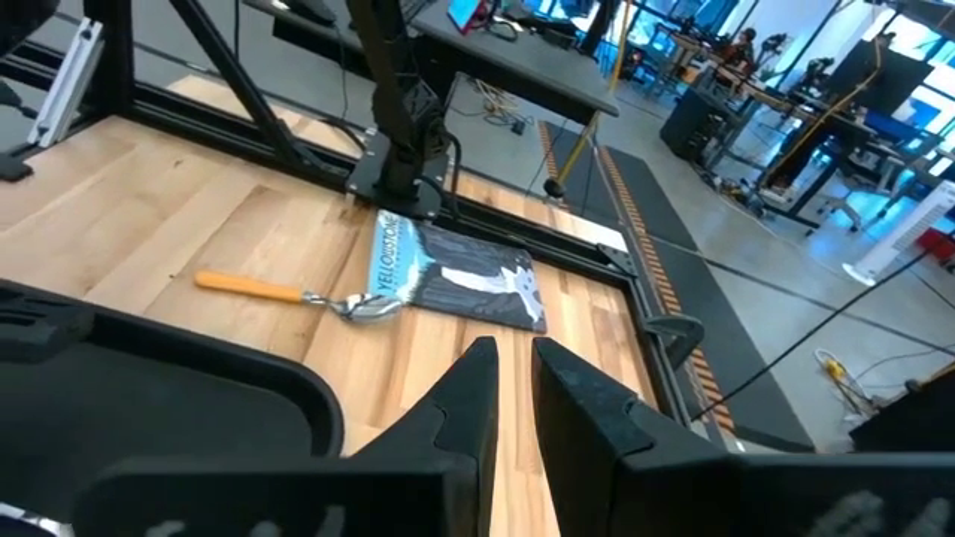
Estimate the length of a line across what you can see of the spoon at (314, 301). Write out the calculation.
Actual span ≈ 19.1 cm
Endpoints: (196, 284), (397, 313)
Apparent span = sqrt((397 - 196)^2 + (313 - 284)^2) = 203 px
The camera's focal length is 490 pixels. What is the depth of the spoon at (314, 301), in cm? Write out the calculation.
Distance from the camera = focal length * actual span / apparent span = 490 * 19.1 / 203 = 46.1 cm
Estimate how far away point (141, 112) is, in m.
0.598
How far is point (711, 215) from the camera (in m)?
3.763
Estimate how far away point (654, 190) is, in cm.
374.7
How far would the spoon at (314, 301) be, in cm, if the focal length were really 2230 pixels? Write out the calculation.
Distance from the camera = focal length * actual span / apparent span = 2230 * 19.1 / 203 = 209.8 cm
